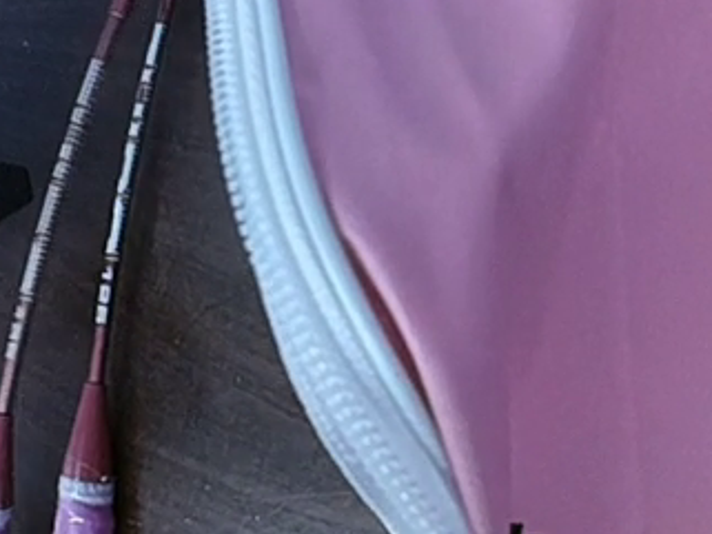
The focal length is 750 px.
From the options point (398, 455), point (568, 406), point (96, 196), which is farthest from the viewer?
point (96, 196)

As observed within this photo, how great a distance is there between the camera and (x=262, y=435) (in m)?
0.275

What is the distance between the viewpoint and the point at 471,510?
7.6 cm

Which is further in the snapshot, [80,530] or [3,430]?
[3,430]

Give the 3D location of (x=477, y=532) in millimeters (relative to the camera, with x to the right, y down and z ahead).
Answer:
(12, 28, 76)

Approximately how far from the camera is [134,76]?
34.8 centimetres

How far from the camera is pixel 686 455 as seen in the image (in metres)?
0.154

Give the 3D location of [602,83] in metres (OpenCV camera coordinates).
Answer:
(0.051, -0.038, 0.146)

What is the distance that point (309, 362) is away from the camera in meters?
0.077

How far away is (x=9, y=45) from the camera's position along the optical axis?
42.1cm

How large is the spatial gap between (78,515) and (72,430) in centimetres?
5.1

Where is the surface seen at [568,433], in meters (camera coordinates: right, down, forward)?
(0.042, 0.035, 0.147)

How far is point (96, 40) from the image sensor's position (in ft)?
1.220

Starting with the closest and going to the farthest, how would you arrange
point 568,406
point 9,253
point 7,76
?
point 568,406
point 9,253
point 7,76

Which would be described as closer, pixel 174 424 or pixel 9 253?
pixel 174 424

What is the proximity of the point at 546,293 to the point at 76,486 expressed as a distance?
0.760 feet

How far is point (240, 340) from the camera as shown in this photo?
28.7 cm

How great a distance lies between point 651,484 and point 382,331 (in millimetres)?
107

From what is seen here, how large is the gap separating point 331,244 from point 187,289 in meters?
0.239

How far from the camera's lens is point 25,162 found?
384 mm

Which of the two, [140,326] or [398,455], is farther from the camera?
[140,326]
